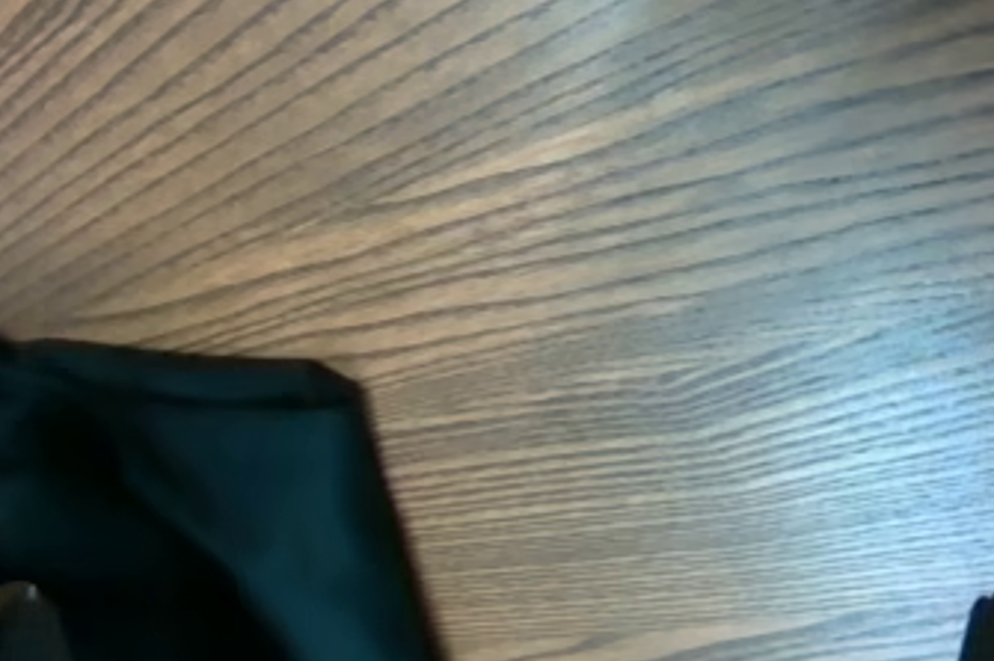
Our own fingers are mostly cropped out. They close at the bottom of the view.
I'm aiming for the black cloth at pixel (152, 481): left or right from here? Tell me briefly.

Should be left.

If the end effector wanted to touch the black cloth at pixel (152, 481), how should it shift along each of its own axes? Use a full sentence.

It's 125 mm to the left, 128 mm down and 201 mm forward.

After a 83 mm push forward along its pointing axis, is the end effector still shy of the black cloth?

Yes.

